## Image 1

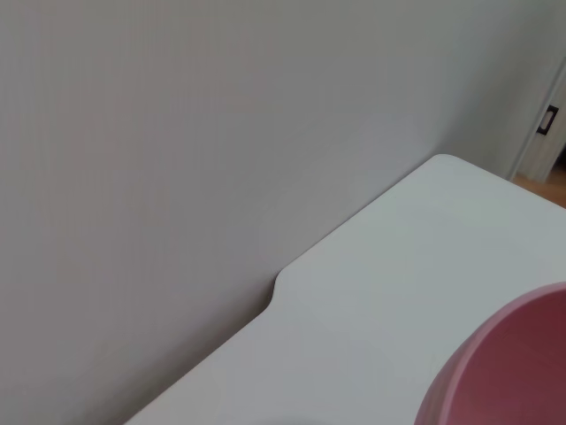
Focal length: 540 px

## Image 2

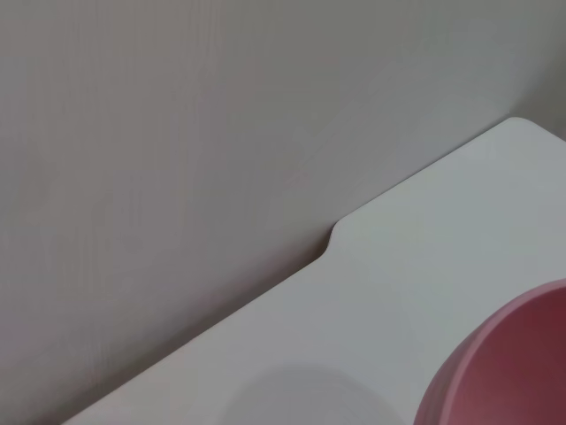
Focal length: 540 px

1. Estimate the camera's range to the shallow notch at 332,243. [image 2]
About 0.544 m
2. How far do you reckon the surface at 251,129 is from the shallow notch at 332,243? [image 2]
About 0.211 m
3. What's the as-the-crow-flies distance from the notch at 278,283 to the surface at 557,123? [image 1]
About 1.951 m
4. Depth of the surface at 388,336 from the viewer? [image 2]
About 0.473 m
